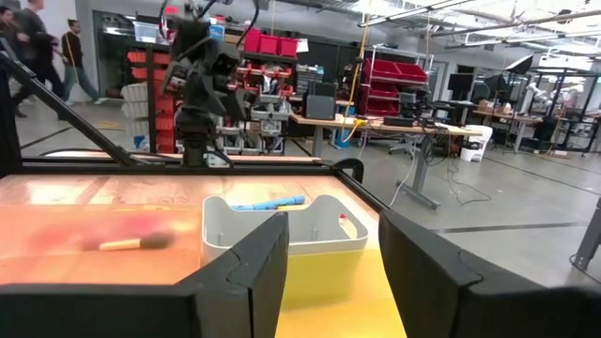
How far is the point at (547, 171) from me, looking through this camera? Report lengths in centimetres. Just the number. 460.3
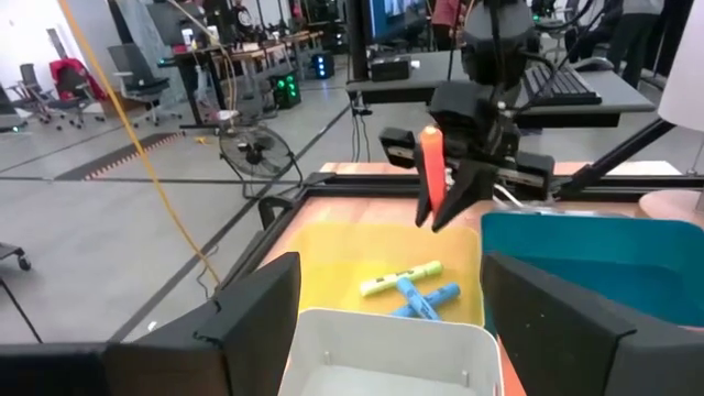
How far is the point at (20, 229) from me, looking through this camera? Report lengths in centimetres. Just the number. 265.0
